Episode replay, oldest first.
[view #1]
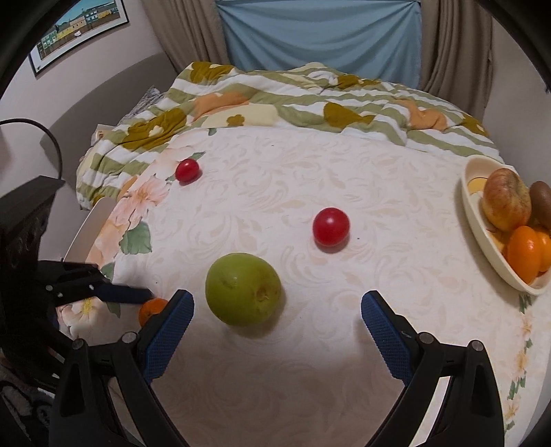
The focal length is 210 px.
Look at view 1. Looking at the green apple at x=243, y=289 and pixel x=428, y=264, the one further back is pixel x=428, y=264.
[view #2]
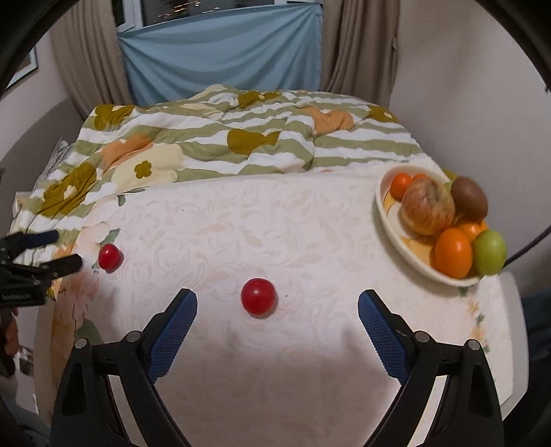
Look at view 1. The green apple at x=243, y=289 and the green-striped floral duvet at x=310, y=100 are 757 millimetres apart.
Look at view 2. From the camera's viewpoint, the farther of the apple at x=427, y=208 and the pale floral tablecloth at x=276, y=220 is the pale floral tablecloth.
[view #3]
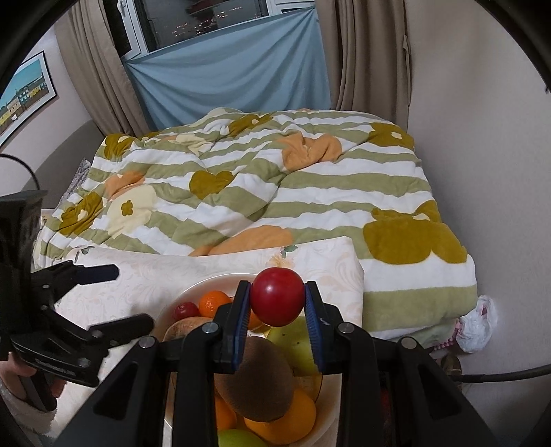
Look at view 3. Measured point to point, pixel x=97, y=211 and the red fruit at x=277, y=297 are 1134 millimetres apart.
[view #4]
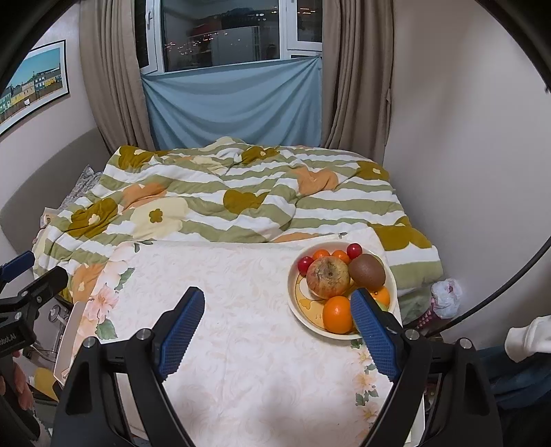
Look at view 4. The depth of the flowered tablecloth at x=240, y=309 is 347 millimetres.
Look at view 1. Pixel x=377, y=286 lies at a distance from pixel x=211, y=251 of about 152 millimetres.
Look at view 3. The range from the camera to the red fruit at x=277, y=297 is 104 millimetres.
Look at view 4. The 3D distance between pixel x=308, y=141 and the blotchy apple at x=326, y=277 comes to 1426 millimetres.
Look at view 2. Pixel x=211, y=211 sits 260 millimetres from the camera.
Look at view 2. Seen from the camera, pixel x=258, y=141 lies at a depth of 621 millimetres.
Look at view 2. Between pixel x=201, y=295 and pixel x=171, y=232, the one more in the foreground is pixel x=201, y=295.
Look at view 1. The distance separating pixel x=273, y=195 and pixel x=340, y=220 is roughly 85 millimetres.
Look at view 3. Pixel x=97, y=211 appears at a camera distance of 778 millimetres.
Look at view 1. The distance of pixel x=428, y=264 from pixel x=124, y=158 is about 1015 millimetres.
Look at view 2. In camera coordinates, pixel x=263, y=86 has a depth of 1175 millimetres.
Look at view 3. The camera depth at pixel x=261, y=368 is 107 millimetres.
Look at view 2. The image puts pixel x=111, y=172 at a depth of 582 millimetres.
